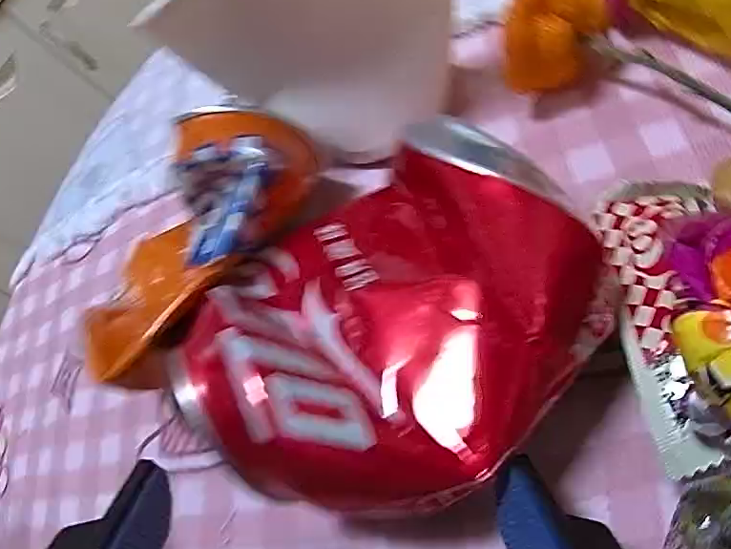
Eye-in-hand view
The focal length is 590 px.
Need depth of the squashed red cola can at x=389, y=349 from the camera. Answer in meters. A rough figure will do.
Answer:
Approx. 0.13 meters.
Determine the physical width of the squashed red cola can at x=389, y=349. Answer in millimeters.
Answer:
Approx. 87 millimeters.
